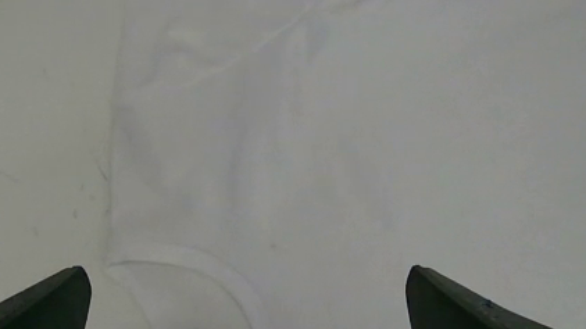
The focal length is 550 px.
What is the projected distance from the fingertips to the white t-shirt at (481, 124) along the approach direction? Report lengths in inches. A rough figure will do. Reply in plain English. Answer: The approach depth from the fingertips to the white t-shirt at (481, 124) is about 8 in.
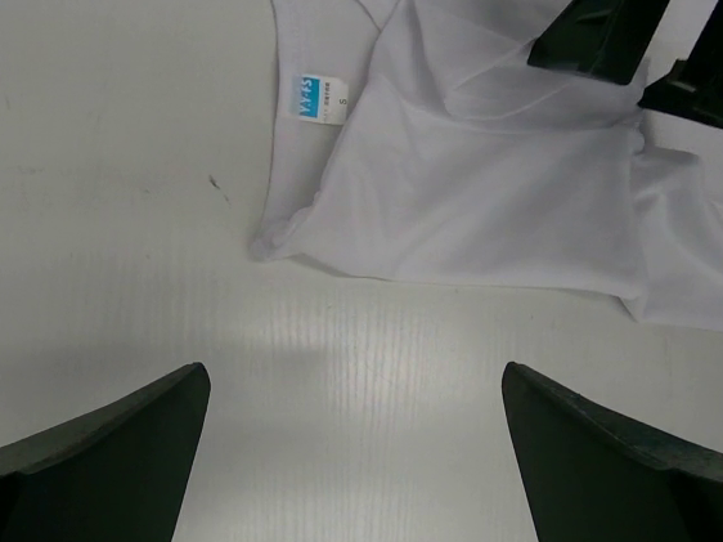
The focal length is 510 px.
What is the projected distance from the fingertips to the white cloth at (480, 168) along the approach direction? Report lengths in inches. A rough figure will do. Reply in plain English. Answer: The approach depth from the fingertips to the white cloth at (480, 168) is about 7 in.
